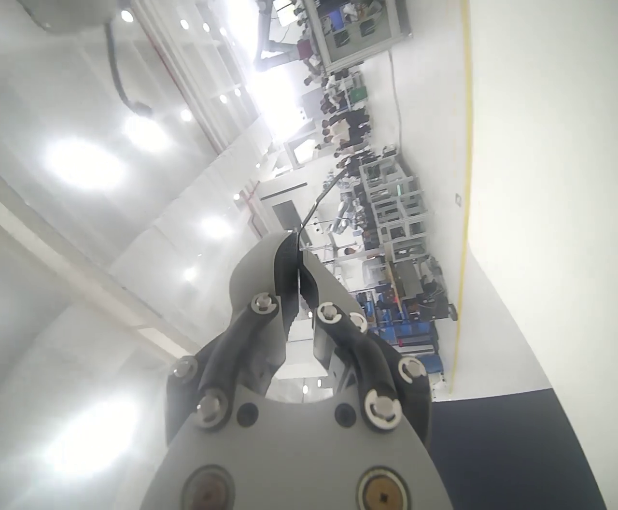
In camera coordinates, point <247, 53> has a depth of 660 centimeters.
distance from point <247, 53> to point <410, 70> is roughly 621 centimeters
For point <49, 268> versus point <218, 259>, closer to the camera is point <49, 268>.
